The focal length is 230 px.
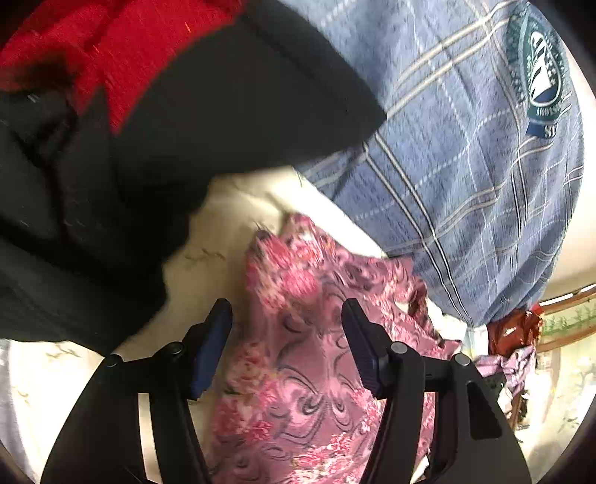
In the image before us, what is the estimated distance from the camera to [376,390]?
6.4 cm

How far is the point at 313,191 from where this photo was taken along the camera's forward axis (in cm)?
17.4

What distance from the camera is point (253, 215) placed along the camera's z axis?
15.1cm

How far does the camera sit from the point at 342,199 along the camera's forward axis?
180 mm

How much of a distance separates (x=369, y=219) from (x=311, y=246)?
7.3 centimetres

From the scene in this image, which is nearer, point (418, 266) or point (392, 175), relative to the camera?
point (392, 175)

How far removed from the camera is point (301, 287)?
0.458 feet

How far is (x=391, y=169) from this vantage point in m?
0.150

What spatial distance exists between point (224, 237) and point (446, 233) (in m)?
0.212

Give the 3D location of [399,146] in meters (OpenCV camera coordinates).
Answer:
(0.076, -0.068, 0.135)

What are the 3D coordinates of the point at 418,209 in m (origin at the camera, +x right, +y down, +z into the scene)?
(0.113, -0.031, 0.177)

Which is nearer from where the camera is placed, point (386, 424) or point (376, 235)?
point (386, 424)

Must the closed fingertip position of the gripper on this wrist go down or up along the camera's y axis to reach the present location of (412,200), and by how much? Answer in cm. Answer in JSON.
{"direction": "up", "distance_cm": 7.3}

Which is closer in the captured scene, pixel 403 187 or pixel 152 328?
pixel 152 328

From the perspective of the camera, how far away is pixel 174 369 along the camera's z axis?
60 mm

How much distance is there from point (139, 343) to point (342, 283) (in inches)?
5.68

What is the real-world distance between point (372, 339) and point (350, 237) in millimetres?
127

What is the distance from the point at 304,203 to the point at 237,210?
0.051 m

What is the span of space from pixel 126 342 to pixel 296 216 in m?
0.131

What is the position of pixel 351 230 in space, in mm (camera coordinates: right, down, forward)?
(54, -13, 198)

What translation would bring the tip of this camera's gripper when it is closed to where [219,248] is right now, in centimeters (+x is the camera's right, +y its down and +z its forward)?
(-4.2, -3.3, 0.3)

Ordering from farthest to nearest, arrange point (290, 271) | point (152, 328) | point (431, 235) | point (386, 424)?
point (431, 235)
point (290, 271)
point (152, 328)
point (386, 424)

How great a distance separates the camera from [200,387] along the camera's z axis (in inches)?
2.42

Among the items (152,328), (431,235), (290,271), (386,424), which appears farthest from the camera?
(431,235)

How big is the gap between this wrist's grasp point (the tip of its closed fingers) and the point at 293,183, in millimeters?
87

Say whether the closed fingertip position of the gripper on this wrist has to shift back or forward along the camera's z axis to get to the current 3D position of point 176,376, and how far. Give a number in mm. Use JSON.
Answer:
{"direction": "back", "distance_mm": 73}

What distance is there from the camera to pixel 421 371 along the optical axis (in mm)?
57
